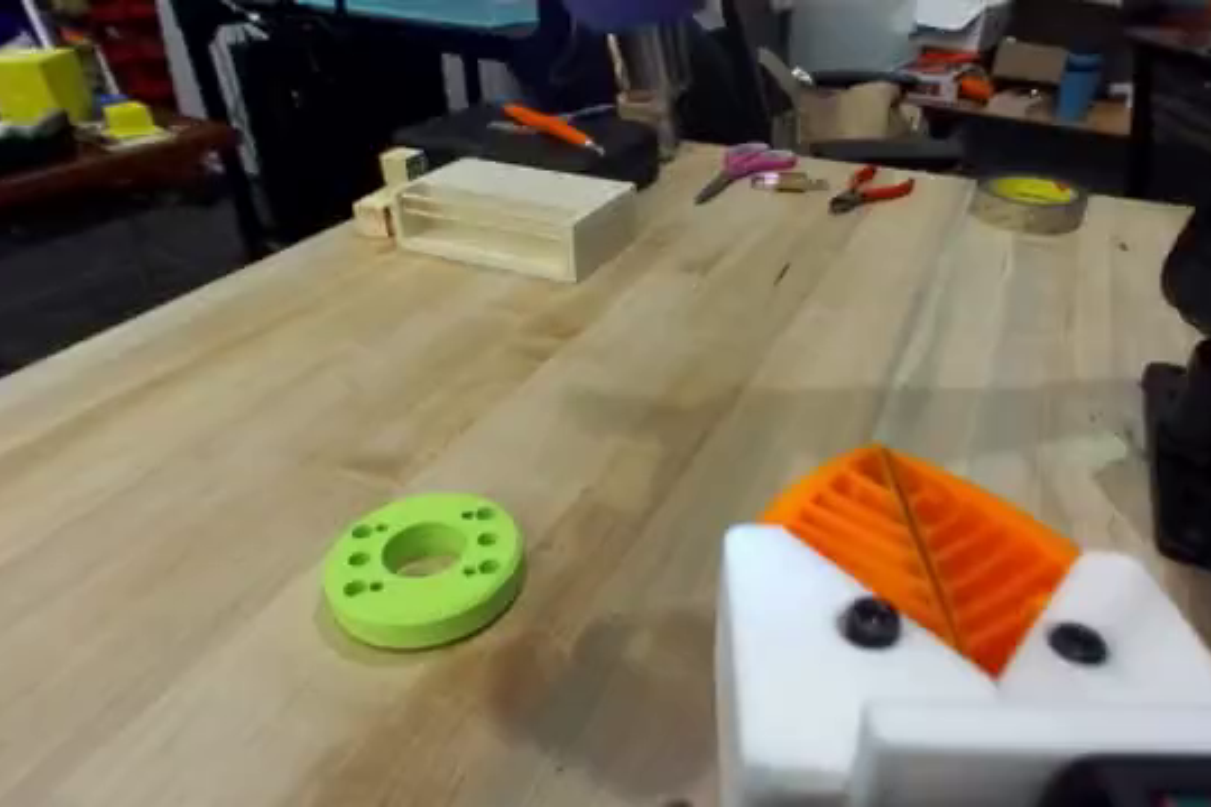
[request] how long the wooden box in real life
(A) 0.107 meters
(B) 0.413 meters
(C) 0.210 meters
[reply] (C)
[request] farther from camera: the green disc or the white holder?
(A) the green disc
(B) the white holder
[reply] (A)
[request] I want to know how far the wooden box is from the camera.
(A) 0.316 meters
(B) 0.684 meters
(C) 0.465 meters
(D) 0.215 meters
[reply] (B)
